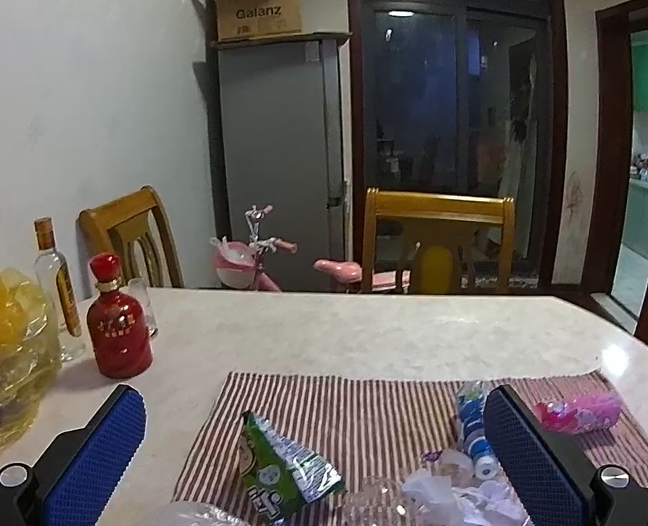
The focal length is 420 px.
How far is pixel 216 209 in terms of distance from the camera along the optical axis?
210.6 centimetres

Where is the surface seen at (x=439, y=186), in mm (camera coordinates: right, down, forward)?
(824, -549, 2861)

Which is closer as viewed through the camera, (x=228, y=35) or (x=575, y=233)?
(x=228, y=35)

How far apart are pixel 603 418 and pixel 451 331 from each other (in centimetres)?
35.3

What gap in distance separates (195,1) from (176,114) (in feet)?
2.09

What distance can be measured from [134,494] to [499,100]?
305.1 cm

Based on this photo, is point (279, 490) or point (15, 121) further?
point (15, 121)

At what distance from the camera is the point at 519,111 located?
2659mm

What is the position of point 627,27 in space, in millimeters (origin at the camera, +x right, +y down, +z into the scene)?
(2161, -1676, 1998)

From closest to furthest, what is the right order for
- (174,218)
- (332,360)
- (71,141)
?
(332,360) → (71,141) → (174,218)

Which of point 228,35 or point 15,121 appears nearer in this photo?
point 15,121

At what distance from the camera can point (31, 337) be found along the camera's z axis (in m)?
0.49

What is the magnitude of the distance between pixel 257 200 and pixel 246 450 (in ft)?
5.64

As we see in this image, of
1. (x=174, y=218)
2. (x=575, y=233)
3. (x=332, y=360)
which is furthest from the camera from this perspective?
(x=575, y=233)

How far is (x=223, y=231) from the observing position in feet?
7.16

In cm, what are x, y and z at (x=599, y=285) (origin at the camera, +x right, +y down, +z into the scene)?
(215.9, 16.6, 275.1)

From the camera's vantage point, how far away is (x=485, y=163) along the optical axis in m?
2.83

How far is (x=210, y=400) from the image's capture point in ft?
1.84

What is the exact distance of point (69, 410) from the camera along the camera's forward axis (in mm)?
507

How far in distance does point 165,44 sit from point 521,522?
176.8 cm

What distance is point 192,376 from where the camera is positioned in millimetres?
615

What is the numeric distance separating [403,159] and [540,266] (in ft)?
4.37

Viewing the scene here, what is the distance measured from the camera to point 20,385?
450 mm
